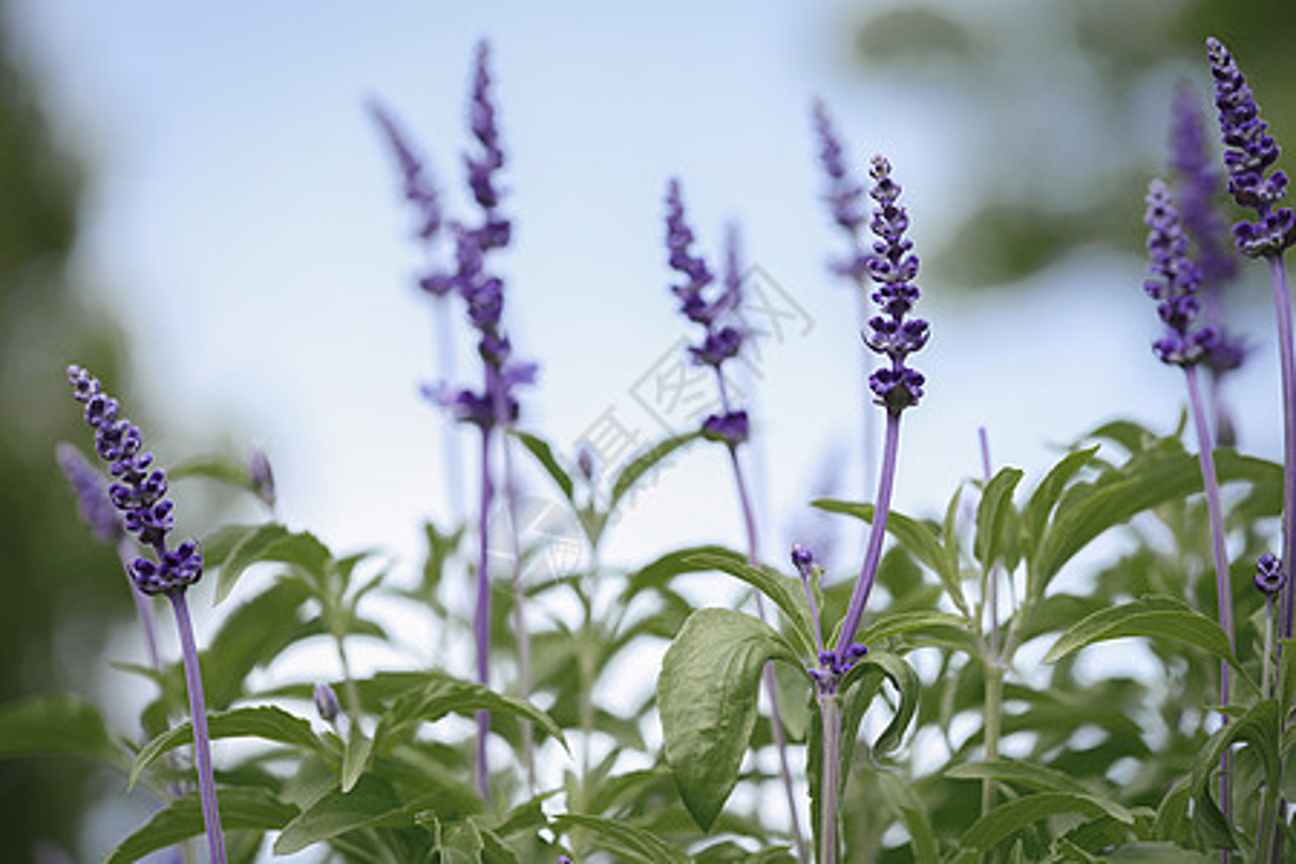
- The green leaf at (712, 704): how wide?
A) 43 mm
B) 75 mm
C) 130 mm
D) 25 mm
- D
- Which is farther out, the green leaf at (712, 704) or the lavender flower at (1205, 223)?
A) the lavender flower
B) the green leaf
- A
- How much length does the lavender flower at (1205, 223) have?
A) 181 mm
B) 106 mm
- B
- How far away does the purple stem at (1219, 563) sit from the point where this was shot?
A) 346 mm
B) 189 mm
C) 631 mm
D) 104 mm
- C
